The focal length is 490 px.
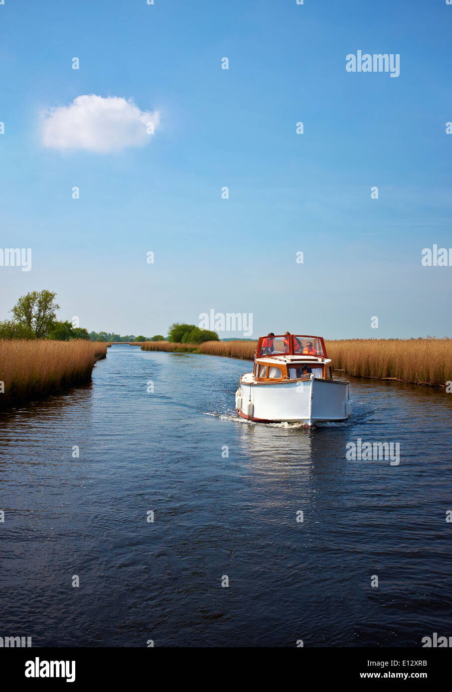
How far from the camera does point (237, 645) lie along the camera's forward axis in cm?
394

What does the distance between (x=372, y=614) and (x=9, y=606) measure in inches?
132

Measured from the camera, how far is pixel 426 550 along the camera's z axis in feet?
19.3

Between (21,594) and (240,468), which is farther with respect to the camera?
(240,468)

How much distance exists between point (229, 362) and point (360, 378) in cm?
2117

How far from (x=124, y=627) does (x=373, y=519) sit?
4.09 m

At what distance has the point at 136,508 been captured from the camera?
722 cm

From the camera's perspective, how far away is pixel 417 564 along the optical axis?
550 cm

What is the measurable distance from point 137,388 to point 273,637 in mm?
22565

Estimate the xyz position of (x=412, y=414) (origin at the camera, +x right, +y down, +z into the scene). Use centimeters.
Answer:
(639, 234, 1662)

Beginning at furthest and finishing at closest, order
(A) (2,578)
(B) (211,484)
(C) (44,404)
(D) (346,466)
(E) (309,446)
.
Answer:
(C) (44,404) > (E) (309,446) > (D) (346,466) > (B) (211,484) > (A) (2,578)

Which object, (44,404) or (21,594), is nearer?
(21,594)

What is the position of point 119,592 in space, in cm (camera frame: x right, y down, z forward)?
(-104, 241, 475)

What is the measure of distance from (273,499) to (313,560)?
231 cm

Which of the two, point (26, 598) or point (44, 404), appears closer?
point (26, 598)

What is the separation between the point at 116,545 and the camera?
5.87m

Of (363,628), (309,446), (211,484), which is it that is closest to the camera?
(363,628)

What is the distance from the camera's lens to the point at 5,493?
26.1 ft

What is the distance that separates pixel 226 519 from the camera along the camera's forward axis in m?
6.79

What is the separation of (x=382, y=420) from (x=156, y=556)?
11.8m

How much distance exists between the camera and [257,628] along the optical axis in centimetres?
416

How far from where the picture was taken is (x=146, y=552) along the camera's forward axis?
567cm

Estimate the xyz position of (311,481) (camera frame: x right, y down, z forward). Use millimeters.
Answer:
(1586, 2519, 9047)
